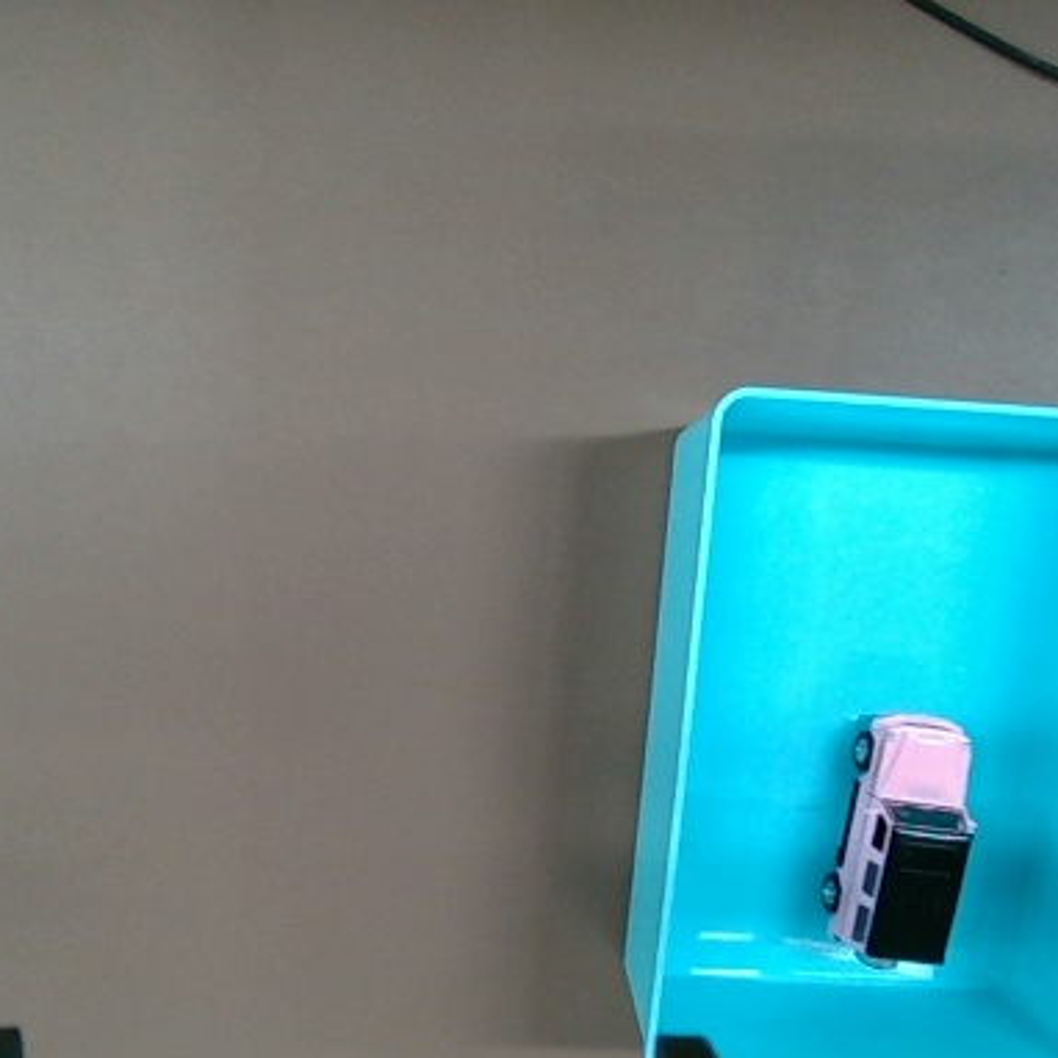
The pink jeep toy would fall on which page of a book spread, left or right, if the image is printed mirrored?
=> left
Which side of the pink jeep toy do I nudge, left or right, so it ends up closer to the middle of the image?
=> right
